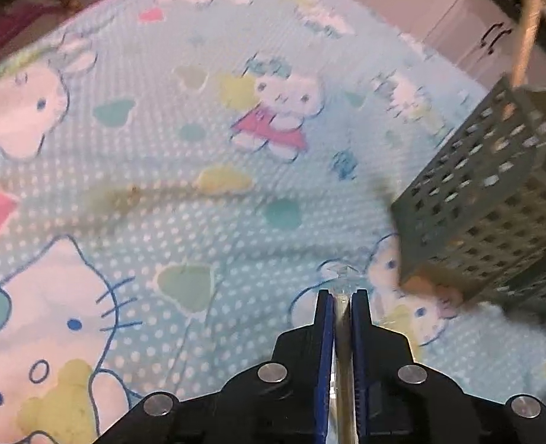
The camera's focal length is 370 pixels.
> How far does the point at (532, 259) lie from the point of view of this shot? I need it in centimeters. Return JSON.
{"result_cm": 18.3}
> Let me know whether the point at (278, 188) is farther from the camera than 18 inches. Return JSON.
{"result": false}
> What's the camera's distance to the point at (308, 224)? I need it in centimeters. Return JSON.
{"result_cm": 20.2}
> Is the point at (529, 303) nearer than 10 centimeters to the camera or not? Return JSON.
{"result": false}
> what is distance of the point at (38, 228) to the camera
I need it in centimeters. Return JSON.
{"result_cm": 13.9}
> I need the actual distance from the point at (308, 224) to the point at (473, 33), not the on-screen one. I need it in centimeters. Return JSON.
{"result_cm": 132.6}
